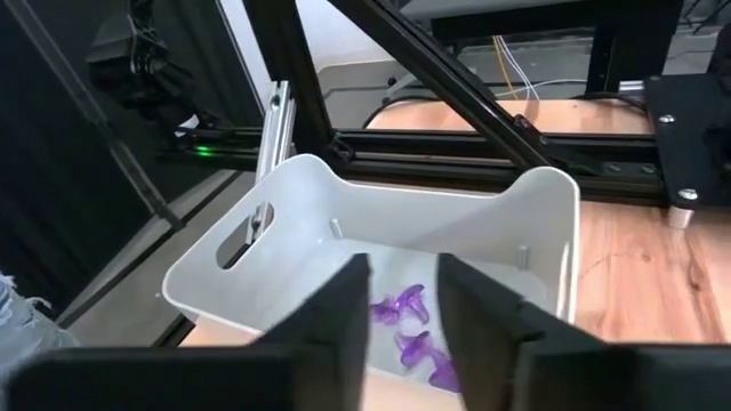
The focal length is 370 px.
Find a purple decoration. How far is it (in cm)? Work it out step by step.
Location: (415, 346)
Endpoints: (412, 336), (414, 366)
Apparent size = √((414 - 412)² + (366 - 336)²) = 30 px
Actual size ≈ 1.7 cm
Distance = focal length × actual size / apparent size = 370 × 1.7 / 30 = 21.0 cm
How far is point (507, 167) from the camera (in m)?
0.31
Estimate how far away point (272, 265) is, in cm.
25.8
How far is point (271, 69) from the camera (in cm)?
33.5
